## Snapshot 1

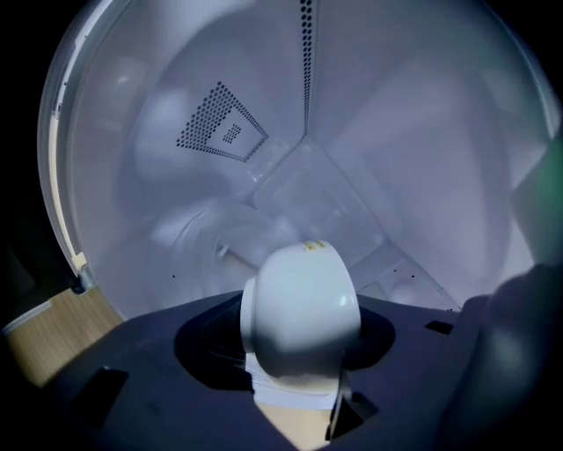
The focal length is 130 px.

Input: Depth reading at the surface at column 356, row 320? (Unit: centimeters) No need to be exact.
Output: approximately 6 cm
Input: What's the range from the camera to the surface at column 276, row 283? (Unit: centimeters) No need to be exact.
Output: approximately 7 cm
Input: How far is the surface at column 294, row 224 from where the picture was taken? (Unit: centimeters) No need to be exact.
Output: approximately 27 cm
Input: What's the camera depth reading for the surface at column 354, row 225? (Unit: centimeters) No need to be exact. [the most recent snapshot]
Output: approximately 26 cm
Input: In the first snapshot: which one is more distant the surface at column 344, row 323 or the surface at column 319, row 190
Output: the surface at column 319, row 190
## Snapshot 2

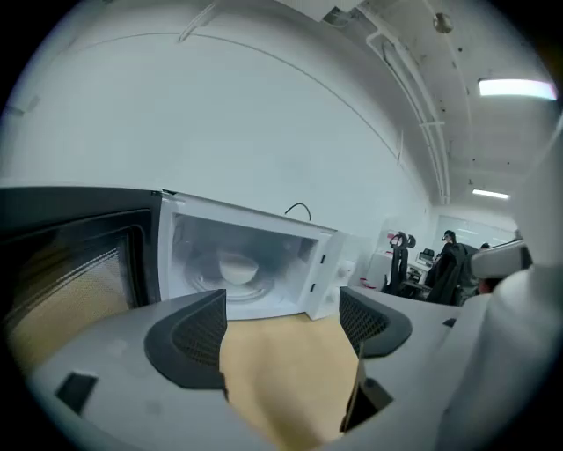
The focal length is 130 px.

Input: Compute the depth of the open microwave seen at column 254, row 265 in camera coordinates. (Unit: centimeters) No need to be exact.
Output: approximately 33 cm
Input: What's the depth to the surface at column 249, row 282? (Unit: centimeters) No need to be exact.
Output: approximately 32 cm
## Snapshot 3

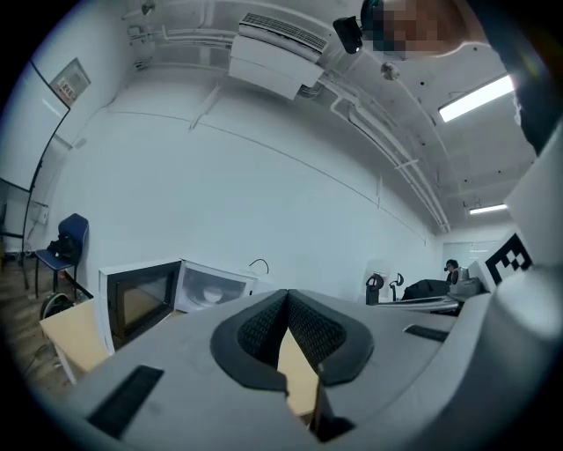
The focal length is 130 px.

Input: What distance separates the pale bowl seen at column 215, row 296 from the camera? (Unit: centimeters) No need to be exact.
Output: approximately 54 cm
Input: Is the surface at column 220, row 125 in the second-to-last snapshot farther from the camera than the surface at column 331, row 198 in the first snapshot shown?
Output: yep
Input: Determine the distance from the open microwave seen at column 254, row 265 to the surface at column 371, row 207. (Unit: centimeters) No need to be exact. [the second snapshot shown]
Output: approximately 136 cm
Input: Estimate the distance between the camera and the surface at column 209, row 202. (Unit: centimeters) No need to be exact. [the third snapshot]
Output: approximately 99 cm
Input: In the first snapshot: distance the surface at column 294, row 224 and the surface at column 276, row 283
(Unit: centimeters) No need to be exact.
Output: approximately 21 cm
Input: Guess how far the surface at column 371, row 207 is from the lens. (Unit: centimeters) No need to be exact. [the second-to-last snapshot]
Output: approximately 122 cm
